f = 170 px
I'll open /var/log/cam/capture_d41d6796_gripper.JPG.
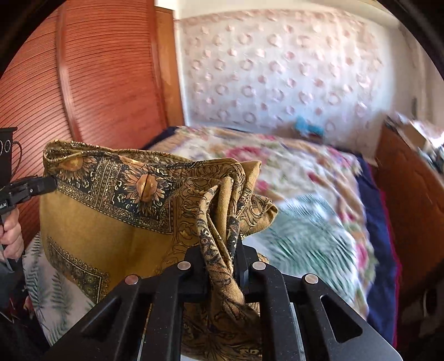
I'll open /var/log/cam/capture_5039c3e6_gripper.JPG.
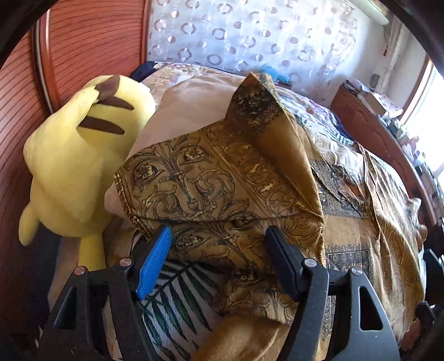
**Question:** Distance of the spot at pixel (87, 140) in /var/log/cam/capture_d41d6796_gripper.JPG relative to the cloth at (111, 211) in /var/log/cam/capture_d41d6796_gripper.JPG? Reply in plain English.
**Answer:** It's about 34 in.

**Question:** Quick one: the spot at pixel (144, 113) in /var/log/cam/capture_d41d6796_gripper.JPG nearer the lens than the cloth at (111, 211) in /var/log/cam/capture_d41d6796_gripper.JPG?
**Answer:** no

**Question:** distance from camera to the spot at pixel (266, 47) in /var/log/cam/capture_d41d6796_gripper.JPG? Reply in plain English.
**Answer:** Depth: 49 in.

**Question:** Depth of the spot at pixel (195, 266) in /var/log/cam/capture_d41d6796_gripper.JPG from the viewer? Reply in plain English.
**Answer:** It's 3 in away.

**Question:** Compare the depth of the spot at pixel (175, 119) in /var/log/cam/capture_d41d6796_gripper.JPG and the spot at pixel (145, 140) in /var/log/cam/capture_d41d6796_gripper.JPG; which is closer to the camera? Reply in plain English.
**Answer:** Going with the spot at pixel (145, 140) in /var/log/cam/capture_d41d6796_gripper.JPG.

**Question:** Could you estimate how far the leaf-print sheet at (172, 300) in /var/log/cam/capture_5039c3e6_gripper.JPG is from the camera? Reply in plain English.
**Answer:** I'd estimate 4 in.

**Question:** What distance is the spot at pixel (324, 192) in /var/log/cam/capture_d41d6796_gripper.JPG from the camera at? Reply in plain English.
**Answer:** Estimated at 27 in.

